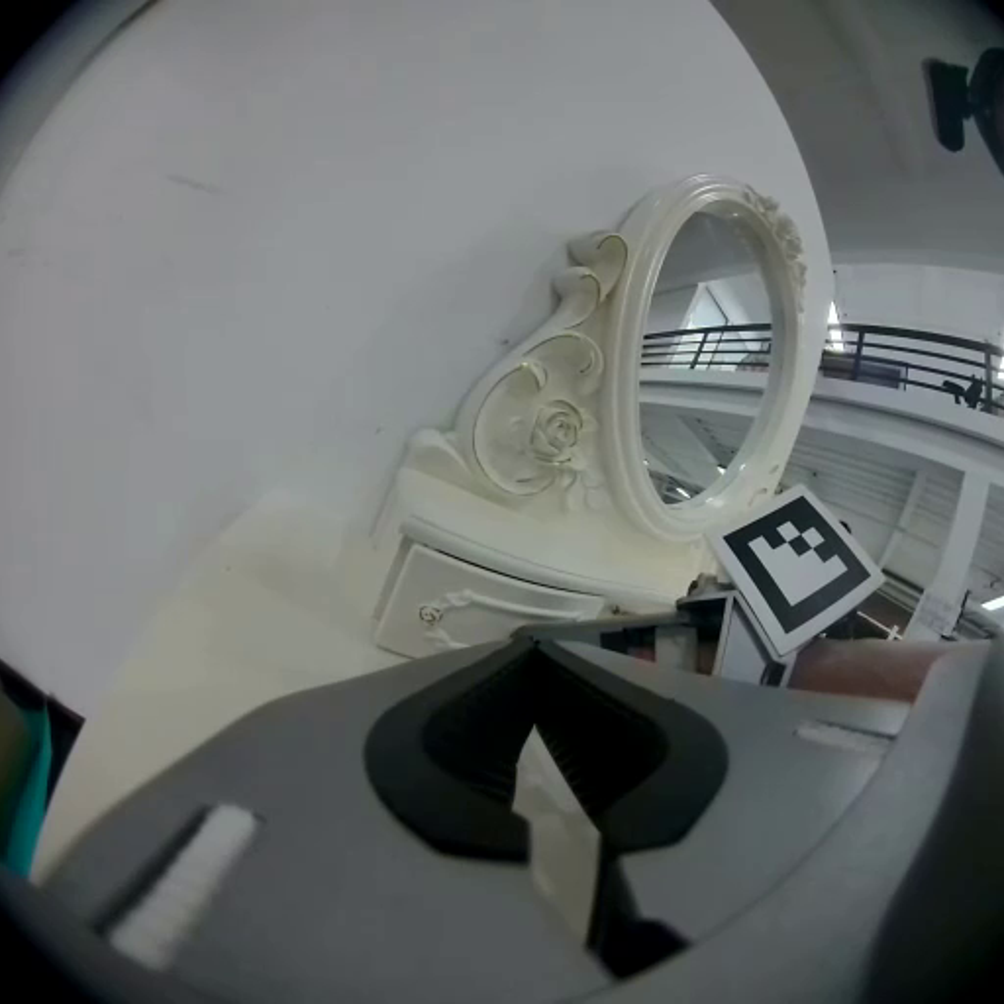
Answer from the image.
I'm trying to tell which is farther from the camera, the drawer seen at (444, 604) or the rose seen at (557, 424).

the rose

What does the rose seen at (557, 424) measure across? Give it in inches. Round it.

about 2 inches

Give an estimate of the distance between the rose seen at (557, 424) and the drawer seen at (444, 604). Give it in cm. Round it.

about 20 centimetres

